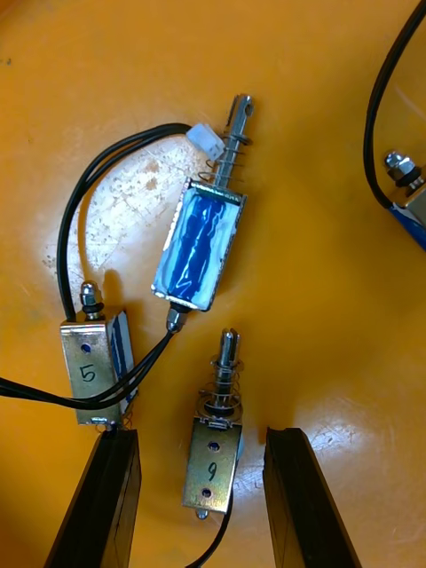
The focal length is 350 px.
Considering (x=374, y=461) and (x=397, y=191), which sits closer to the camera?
(x=397, y=191)

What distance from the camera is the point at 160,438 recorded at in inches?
4.54

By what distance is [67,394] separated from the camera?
0.379 feet

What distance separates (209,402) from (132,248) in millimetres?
49

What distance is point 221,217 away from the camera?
0.273 feet

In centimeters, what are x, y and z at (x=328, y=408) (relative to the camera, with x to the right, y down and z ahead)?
(3.8, 4.1, 10.5)

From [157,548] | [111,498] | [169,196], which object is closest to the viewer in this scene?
[111,498]

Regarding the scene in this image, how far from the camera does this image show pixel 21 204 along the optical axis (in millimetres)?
101

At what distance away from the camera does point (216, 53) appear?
8.6 cm

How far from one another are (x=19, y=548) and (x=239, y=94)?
178 millimetres

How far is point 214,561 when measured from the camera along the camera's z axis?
126 mm

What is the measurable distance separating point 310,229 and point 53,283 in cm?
7.7

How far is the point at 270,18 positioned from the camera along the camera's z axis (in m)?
0.083

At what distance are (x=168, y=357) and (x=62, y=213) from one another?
2.09 inches

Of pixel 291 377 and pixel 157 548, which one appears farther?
pixel 157 548

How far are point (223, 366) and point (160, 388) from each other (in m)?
0.026

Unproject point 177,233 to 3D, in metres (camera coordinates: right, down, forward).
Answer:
(-0.006, -0.010, 0.085)

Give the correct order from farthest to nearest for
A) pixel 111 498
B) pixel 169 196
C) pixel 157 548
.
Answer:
pixel 157 548
pixel 169 196
pixel 111 498

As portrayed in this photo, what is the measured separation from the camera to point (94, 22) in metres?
0.088

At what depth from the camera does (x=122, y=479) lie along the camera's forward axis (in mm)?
81

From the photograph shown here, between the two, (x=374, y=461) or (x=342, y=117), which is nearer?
(x=342, y=117)

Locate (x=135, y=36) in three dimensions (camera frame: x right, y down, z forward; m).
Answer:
(-0.018, -0.060, 0.087)

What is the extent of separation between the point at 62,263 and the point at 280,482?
0.262 feet
